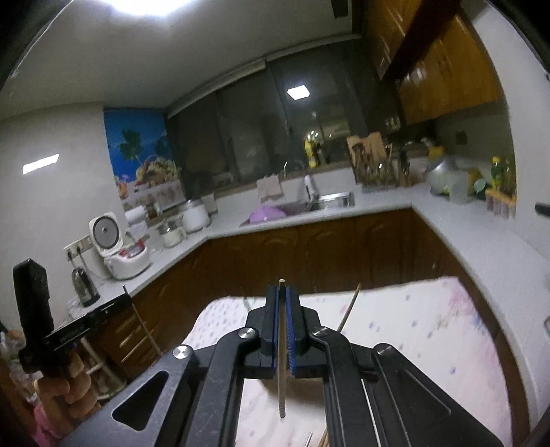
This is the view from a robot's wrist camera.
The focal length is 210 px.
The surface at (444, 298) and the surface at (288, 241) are 1.04 meters apart.
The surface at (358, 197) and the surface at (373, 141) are 0.44 meters apart.
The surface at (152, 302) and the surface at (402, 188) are 1.81 meters apart.
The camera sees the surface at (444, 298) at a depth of 0.40 meters.
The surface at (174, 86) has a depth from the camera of 1.53 meters.
